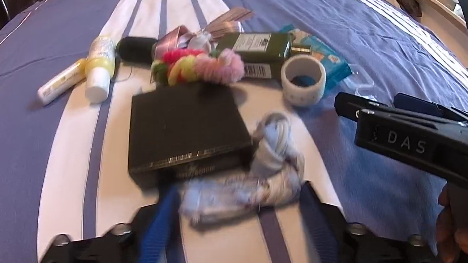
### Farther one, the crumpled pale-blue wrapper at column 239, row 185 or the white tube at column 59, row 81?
white tube

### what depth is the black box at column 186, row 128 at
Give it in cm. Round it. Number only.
13

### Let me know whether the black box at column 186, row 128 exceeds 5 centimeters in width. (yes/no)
Yes

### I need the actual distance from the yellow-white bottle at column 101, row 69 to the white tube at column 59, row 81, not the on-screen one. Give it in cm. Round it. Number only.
6

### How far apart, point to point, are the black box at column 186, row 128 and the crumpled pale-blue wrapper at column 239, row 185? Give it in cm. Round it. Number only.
5

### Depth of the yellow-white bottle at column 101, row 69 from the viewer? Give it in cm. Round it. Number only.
17

